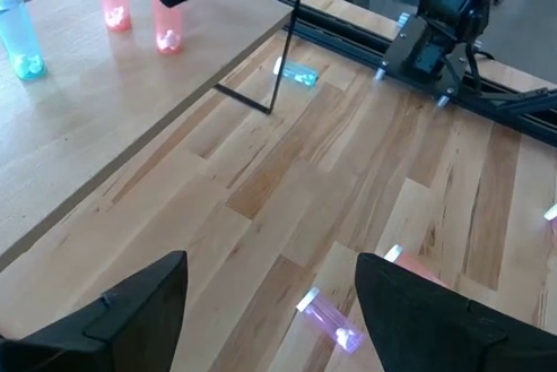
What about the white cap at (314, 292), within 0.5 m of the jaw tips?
Yes
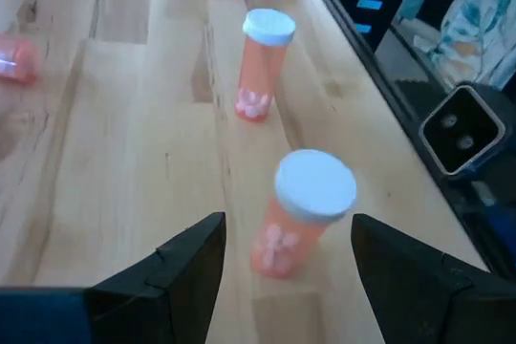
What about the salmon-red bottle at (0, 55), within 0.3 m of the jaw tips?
Yes
